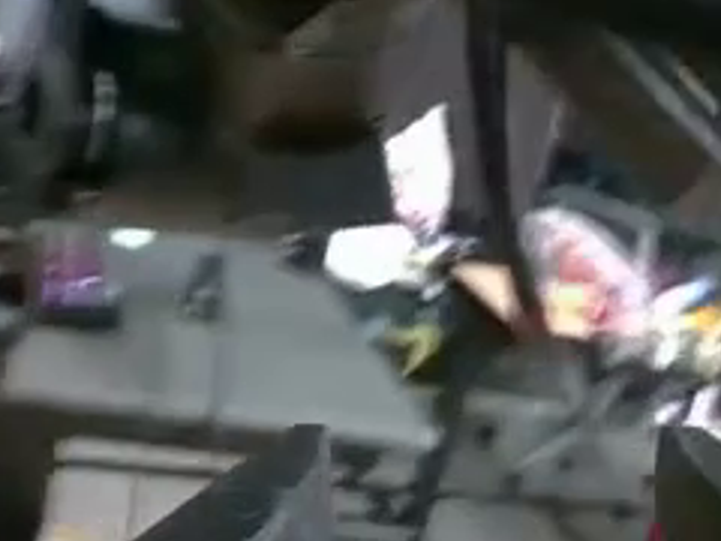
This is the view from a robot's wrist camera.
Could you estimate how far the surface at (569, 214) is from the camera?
Depth: 257.5 centimeters.
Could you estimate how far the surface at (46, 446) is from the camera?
Depth: 83.9 centimeters.
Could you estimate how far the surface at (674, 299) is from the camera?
Depth: 240.1 centimeters.
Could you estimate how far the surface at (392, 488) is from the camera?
Depth: 289.8 centimeters.
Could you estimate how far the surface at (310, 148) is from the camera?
Depth: 22.6 centimeters.
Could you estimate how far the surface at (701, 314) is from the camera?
Depth: 239.1 centimeters.
